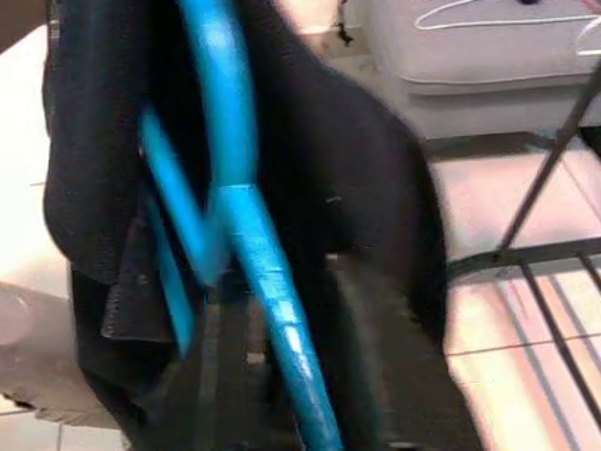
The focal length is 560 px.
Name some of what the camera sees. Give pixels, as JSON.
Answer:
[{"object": "hanger", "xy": [221, 149]}]

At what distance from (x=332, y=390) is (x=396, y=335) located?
0.01m

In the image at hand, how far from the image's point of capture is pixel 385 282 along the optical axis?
8.6 centimetres

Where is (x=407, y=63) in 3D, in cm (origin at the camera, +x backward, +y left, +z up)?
(-96.1, -17.9, 27.5)

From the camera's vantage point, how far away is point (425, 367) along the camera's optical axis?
74mm

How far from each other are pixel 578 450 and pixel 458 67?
0.62m

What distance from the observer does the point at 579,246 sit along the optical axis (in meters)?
1.00

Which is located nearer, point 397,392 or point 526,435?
point 397,392

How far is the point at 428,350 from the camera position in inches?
3.05

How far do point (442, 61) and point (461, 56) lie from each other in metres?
0.03

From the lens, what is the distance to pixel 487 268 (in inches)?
37.89

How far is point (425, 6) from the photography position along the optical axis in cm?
104.4

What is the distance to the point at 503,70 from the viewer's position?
93.7cm

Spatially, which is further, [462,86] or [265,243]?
[462,86]

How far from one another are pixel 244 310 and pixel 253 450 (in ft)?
0.07

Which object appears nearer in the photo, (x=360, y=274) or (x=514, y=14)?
(x=360, y=274)

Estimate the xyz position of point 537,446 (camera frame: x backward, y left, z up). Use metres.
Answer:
(-0.924, -0.363, -0.339)

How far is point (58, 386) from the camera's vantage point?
16.67 inches
